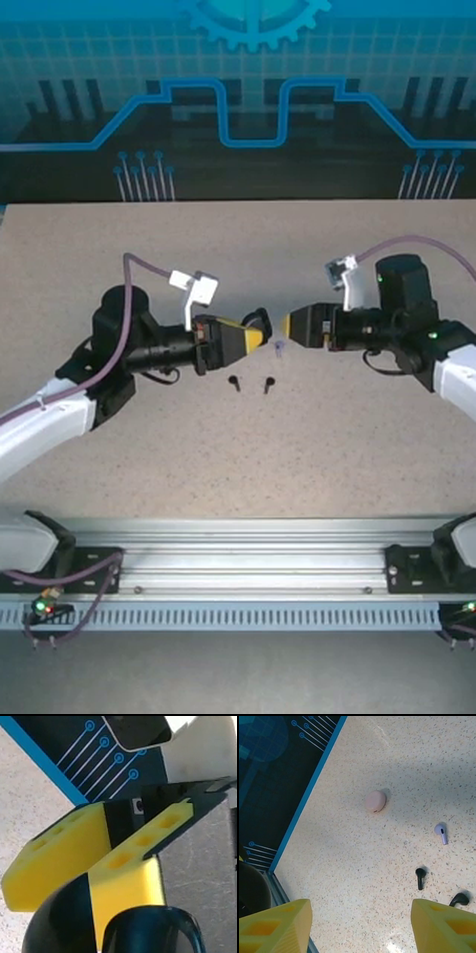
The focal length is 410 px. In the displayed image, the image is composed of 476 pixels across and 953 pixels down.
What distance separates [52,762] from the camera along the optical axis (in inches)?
30.38

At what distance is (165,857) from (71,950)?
3.9cm

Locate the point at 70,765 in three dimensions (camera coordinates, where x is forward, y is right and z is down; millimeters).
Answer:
(762, -84, -121)

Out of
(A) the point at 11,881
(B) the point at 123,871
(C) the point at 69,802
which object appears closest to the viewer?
(B) the point at 123,871

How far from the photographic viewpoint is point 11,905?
0.582 ft

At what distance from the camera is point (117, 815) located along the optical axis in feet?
0.667

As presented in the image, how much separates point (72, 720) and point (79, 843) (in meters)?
0.584

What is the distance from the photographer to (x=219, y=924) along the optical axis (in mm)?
137

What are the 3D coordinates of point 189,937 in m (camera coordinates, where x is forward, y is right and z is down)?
(0.072, 0.013, 0.019)

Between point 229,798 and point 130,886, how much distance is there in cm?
5.2

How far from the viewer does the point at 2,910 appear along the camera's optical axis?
0.434 m

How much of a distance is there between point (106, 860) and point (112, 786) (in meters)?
0.611

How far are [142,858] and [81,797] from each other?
641 mm

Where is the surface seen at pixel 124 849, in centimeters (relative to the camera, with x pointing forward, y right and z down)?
(13.8, 0.2, 0.5)

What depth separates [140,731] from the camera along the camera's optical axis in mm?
182

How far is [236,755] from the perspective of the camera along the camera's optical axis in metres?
0.176

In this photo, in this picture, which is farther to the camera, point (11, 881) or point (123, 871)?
point (11, 881)

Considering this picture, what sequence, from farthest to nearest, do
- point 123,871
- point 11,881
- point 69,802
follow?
point 69,802 → point 11,881 → point 123,871

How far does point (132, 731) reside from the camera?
185mm

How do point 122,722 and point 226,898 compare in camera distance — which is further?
point 122,722

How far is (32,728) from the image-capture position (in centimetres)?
77.2

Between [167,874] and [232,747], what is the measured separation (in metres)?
0.079

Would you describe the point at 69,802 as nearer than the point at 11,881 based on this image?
No
